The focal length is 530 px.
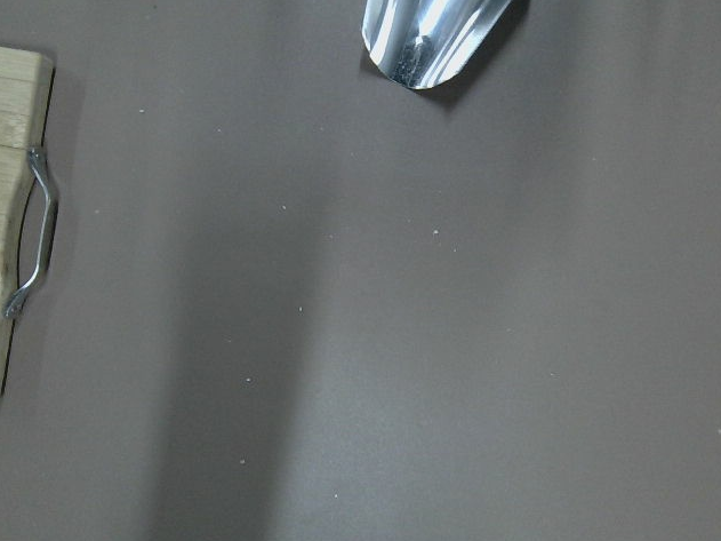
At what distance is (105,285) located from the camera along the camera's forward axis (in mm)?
360

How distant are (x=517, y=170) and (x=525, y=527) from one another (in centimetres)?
23.4

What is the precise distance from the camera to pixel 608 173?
342 millimetres

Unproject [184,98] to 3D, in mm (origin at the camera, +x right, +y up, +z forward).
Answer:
(-119, 116, 356)

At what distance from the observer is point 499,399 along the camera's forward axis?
347 millimetres

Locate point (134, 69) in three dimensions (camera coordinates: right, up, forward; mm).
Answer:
(-154, 137, 358)

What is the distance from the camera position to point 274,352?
354mm

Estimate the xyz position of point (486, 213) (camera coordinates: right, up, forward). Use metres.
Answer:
(0.082, 0.037, 0.346)

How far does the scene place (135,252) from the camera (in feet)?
1.177

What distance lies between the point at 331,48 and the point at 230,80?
2.81 inches

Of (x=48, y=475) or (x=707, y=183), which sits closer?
(x=707, y=183)

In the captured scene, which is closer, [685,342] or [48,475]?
[685,342]

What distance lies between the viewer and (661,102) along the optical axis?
340 mm

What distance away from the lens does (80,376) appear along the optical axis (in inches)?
14.23

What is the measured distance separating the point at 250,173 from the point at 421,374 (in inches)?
6.92

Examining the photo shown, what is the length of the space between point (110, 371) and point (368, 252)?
19.4 centimetres

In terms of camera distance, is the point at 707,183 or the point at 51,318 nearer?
the point at 707,183

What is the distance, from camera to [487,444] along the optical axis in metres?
0.348

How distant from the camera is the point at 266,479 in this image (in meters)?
0.355

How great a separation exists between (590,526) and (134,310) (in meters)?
0.335

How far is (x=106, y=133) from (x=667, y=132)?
0.372m
